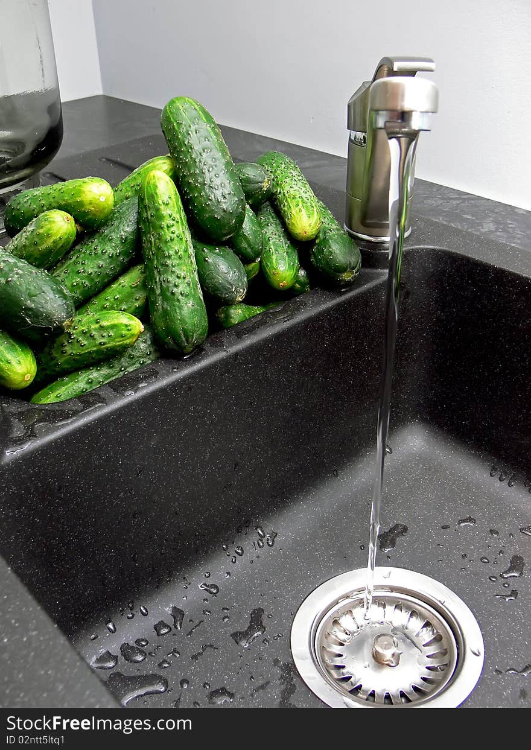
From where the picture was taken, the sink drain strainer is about 66.1 centimeters away.
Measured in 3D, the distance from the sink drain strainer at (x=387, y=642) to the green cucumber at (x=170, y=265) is 27.1 centimeters.
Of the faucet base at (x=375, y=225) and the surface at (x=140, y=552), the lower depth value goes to the surface at (x=140, y=552).
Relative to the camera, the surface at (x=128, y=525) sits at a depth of 65.5 centimeters.
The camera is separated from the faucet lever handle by 66.8 centimeters.
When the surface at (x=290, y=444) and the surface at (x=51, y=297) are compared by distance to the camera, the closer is the surface at (x=51, y=297).
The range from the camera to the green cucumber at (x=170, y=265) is 65.4 centimeters.
